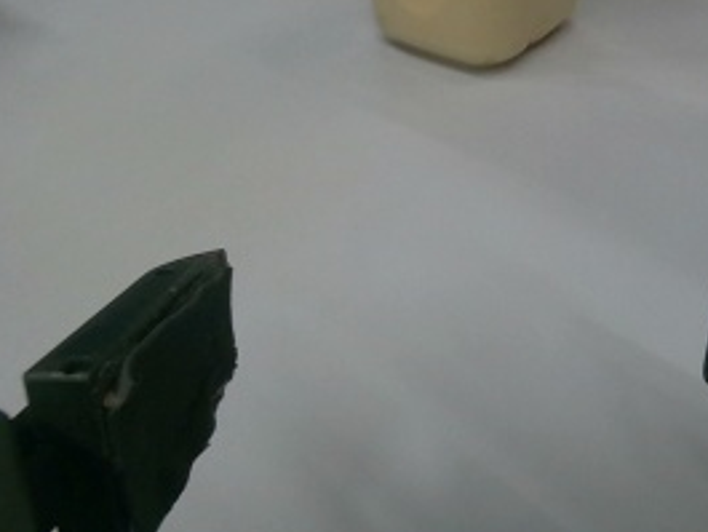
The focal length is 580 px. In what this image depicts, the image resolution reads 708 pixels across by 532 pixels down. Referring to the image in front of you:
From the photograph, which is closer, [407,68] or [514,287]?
[514,287]

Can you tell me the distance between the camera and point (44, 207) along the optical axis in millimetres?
235

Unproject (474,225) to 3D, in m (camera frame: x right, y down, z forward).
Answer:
(0.041, -0.014, 0.193)

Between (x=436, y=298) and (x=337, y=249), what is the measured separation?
39 mm

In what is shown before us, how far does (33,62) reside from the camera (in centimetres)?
32.8

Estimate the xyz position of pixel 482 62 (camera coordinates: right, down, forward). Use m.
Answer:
(0.057, -0.090, 0.252)

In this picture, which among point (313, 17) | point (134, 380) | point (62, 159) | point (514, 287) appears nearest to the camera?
point (134, 380)

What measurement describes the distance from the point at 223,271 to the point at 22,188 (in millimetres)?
195

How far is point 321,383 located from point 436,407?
32mm

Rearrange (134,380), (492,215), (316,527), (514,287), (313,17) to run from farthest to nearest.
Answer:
(313,17) → (492,215) → (514,287) → (316,527) → (134,380)

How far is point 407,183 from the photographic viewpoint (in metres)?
0.213

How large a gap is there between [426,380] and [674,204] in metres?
0.106

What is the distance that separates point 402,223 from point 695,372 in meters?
0.101

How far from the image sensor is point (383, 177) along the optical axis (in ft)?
0.712

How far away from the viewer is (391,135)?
23.5 cm

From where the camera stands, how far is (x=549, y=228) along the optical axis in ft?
0.611

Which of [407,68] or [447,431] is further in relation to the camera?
[407,68]

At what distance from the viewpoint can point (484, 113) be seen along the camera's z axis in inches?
9.32

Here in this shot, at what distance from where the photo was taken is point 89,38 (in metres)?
0.339

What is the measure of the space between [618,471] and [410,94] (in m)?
0.179

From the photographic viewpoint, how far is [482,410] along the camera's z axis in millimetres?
147

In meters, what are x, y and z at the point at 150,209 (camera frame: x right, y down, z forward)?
(-0.075, -0.021, 0.225)
